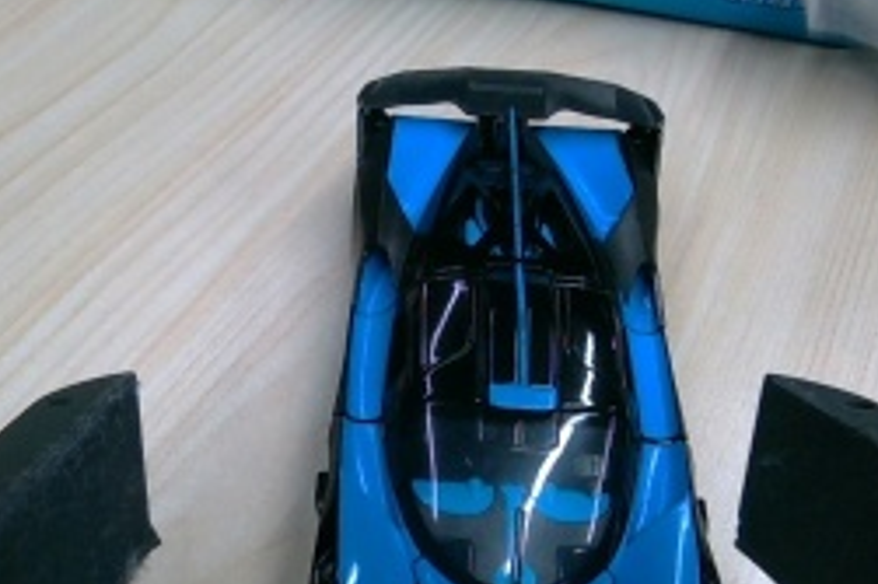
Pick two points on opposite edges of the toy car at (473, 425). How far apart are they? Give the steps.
True span: about 6.2 cm
Edge pixels: (333, 421), (679, 433)
Span in the image = sqrt((679 - 333)^2 + (433 - 421)^2) = 346 px
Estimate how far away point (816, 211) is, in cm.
19.7
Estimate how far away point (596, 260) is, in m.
0.151
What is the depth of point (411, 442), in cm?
13.2
